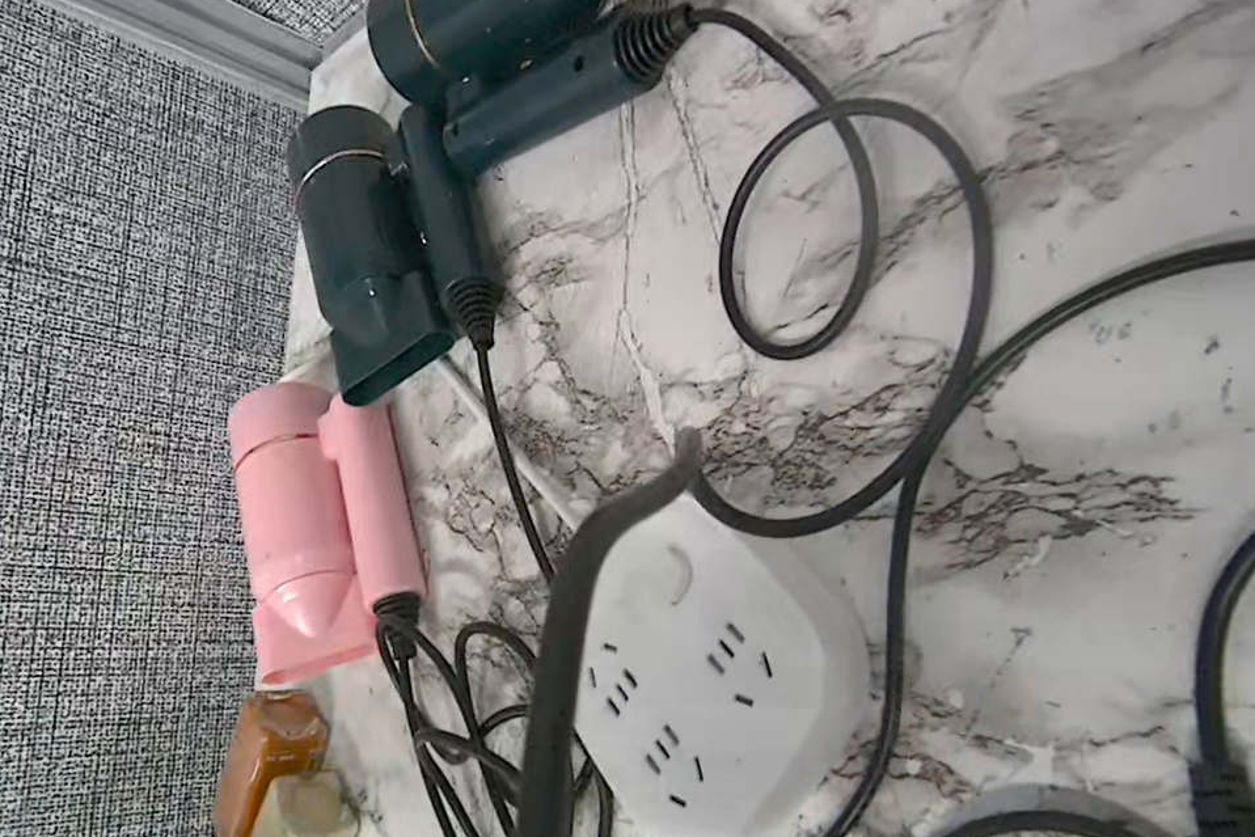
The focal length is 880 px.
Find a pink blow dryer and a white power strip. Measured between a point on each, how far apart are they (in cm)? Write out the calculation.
Pink blow dryer: pixel (320, 474), depth: about 49.8 cm
White power strip: pixel (722, 688), depth: about 28.7 cm
Gap across the image: about 19.5 cm
Depth gap = 49.8 - 28.7 = 21.1 cm
Straight-line distance = sqrt(gap across the image^2 + depth gap^2) = sqrt(19.5^2 + 21.1^2) = 28.7 cm
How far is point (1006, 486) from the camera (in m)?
0.255
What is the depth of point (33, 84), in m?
0.629
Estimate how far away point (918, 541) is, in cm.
27.3
